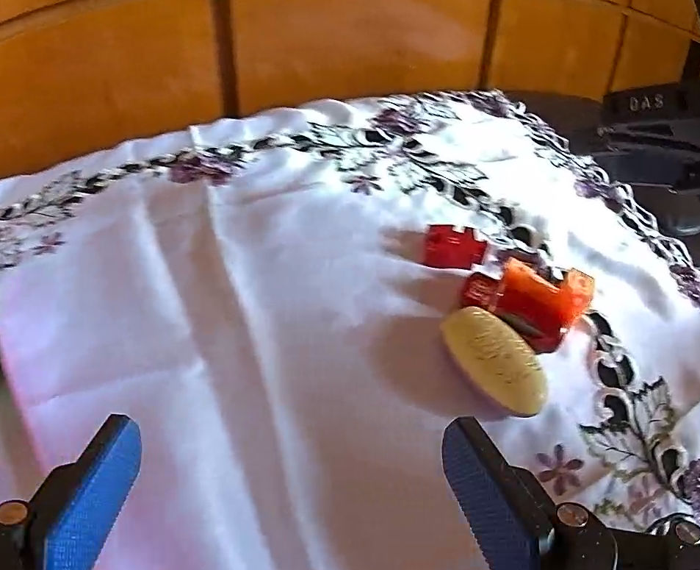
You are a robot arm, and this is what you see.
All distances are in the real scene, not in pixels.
distance from the spot at column 162, row 473 to the spot at column 159, row 94: 41.5 cm
the spot at column 279, row 398 depth value: 22.7 cm
farther one between the spot at column 189, row 25 and the spot at column 169, row 535: the spot at column 189, row 25
the spot at column 162, row 473 distance from lens: 18.7 cm
farther from lens, the spot at column 402, row 352 or the spot at column 159, row 94: the spot at column 159, row 94
distance from the spot at column 402, row 352 to the spot at column 169, row 535: 15.9 cm
straight-line distance the spot at column 189, row 25 to the spot at column 499, row 61: 46.1 cm
